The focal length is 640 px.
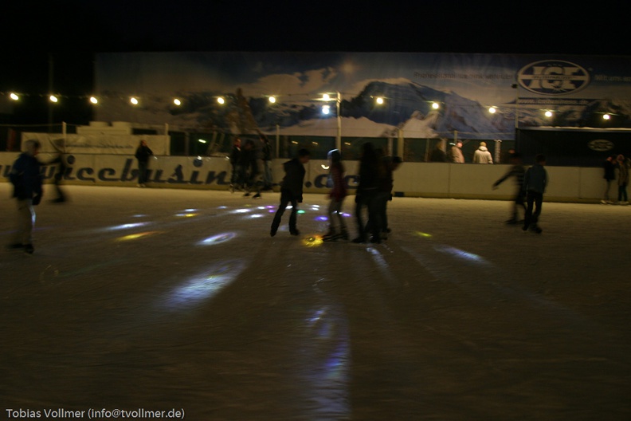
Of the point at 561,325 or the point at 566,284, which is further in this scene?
the point at 566,284

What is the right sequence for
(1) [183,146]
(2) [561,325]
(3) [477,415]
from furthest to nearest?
(1) [183,146] > (2) [561,325] > (3) [477,415]

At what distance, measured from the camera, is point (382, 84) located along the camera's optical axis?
29781 millimetres

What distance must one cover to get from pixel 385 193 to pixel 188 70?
2318 cm

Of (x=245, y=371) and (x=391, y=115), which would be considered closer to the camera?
(x=245, y=371)

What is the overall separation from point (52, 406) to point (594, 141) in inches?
1129

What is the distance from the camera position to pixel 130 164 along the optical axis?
24656 mm

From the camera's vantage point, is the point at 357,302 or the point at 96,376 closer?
the point at 96,376

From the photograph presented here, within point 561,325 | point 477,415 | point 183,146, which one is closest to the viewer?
point 477,415

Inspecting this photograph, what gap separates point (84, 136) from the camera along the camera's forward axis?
25031mm

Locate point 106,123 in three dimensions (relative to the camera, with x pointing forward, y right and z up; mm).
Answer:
(27531, -8945, 3697)

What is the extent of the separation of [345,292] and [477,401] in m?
3.02

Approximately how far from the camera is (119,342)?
15.4 ft

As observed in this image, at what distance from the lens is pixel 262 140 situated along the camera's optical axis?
77.3 ft

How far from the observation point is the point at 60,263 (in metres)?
7.98

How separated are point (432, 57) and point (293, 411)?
27.9 meters

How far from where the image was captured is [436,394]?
12.3 ft

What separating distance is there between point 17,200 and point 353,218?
764 cm

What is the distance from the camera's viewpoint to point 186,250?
918 cm

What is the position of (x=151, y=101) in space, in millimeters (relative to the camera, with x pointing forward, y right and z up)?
(31016, -7889, 5240)

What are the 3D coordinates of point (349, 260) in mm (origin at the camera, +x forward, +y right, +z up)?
(8656, 455, -670)

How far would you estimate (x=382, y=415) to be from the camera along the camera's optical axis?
135 inches

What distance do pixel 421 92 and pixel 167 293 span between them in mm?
24610
